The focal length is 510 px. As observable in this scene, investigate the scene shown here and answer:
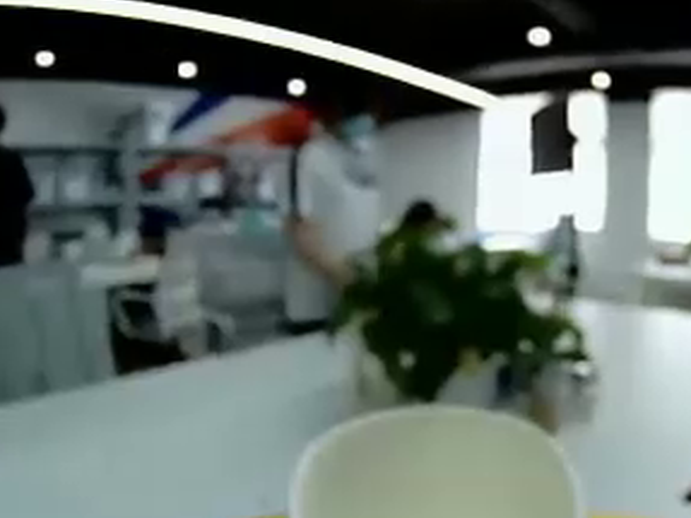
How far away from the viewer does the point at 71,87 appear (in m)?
4.382

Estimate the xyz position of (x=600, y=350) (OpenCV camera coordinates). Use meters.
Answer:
(0.634, 0.224, 1.154)

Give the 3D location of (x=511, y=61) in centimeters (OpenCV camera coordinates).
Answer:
(165.5, -208.2, 485.5)

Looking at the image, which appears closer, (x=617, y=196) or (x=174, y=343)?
(x=174, y=343)

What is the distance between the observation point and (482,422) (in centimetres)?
11.3

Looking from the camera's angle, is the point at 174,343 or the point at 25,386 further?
the point at 174,343

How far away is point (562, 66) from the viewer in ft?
14.758

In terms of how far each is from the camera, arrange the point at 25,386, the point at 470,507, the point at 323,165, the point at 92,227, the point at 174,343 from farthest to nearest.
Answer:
the point at 92,227 → the point at 174,343 → the point at 323,165 → the point at 25,386 → the point at 470,507

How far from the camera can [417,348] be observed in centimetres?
72.9

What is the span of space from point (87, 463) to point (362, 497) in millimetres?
684

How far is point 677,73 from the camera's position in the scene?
4.361 meters

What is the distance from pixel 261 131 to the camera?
593.6 centimetres

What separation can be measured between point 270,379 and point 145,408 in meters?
0.269

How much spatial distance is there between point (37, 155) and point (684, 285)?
213.33 inches

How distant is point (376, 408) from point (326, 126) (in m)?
1.038

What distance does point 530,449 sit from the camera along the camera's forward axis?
0.103 m

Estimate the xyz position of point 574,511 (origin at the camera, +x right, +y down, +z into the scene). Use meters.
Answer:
(0.042, 0.047, 0.080)

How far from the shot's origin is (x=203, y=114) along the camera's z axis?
5.464 m

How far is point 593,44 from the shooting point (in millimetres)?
4214

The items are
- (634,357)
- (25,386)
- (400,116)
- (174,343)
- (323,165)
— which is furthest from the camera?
(400,116)

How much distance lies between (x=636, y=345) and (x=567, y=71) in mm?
4500

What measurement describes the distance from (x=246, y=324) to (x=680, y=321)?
1753 mm

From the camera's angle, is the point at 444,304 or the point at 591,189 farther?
the point at 591,189
